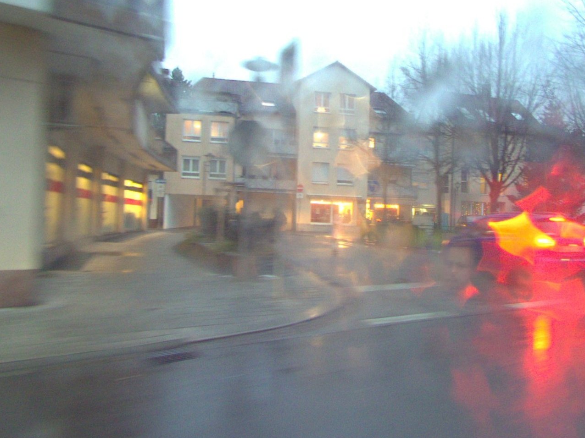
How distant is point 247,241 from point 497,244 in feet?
18.4

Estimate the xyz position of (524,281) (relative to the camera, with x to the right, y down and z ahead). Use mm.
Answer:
(4544, 1189, 9018)

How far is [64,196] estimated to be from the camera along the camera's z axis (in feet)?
41.1

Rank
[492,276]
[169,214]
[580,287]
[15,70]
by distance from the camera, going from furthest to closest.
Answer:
[169,214] → [492,276] → [580,287] → [15,70]

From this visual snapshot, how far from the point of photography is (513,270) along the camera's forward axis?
9.26m

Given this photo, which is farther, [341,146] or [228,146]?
[341,146]

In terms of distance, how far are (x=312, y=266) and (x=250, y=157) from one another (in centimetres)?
329

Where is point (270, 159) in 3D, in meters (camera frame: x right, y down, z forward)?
(-1.82, -4.77, 37.17)

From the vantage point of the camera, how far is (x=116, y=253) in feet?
39.2

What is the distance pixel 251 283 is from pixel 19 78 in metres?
4.79

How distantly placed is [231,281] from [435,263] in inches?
243

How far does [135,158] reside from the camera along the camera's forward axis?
21507 mm

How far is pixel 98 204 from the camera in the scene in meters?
16.4

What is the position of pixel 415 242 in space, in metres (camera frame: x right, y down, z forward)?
(4.71, 0.85, 17.41)

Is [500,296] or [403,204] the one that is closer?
[500,296]

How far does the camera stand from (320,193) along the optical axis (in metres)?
35.7

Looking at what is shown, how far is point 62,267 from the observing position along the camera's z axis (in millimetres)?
9025

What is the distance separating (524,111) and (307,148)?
63.7 ft

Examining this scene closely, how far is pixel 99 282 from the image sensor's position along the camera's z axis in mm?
7721

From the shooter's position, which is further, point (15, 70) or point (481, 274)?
point (481, 274)

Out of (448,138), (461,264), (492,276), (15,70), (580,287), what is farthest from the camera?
(448,138)

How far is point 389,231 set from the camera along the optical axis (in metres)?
19.6

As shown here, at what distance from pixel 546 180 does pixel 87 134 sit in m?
23.2
